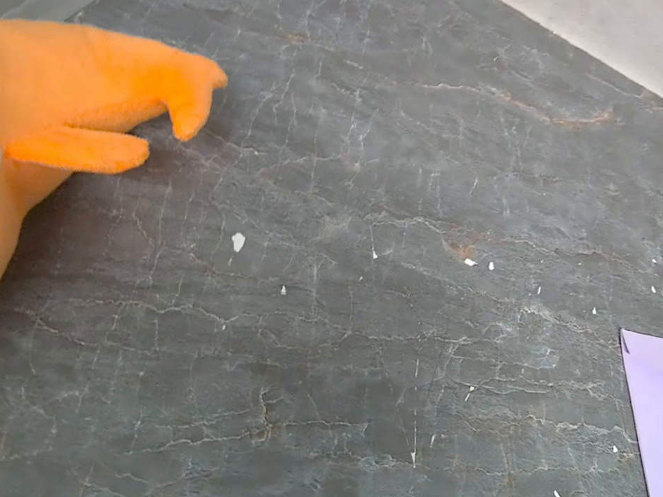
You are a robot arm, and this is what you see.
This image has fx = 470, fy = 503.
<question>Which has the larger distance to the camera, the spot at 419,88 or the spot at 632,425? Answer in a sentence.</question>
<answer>As for the spot at 419,88 and the spot at 632,425, the farther away is the spot at 419,88.</answer>
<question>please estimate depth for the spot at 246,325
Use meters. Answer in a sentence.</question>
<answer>The distance from the camera to the spot at 246,325 is 0.236 m.</answer>
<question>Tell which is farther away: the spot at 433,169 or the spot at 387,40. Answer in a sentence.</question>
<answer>Of the spot at 433,169 and the spot at 387,40, the one sitting further away is the spot at 387,40.</answer>
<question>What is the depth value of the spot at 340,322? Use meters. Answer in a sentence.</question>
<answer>The range from the camera to the spot at 340,322 is 0.243 m.</answer>
